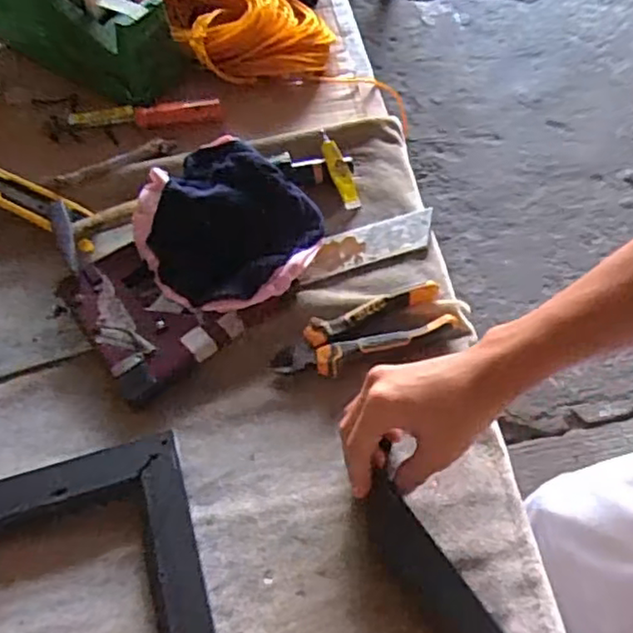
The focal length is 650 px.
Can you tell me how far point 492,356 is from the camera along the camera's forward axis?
417 mm

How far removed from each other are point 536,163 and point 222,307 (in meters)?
1.457

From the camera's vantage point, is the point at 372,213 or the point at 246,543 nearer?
the point at 246,543

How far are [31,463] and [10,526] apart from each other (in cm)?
4.7

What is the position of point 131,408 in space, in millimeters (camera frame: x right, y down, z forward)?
(-139, 69, 498)

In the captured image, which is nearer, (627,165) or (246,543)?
(246,543)

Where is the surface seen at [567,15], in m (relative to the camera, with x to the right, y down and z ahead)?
(0.837, -1.003, 2.120)

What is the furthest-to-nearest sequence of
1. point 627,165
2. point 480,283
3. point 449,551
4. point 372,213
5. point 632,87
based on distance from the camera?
point 632,87 > point 627,165 > point 480,283 > point 372,213 > point 449,551

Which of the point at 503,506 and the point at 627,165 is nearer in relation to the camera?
the point at 503,506

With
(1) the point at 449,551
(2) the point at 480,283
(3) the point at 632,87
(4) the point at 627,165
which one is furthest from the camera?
(3) the point at 632,87

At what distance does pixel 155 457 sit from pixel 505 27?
2.024 metres

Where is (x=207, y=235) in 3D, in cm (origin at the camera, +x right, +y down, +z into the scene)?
(-9.0, -6.7, 54.2)

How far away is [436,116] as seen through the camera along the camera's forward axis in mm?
1856

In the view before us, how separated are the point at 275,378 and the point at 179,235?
142 millimetres

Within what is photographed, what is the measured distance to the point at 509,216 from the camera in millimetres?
1680

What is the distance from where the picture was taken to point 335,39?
2.426ft

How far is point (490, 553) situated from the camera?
462mm

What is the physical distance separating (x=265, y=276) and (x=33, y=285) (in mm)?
200

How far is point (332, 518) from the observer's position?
470 millimetres

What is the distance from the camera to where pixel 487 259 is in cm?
161.0

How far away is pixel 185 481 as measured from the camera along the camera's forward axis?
0.480 metres

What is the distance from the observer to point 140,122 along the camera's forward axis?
64.4 cm

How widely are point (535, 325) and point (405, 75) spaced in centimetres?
170.2
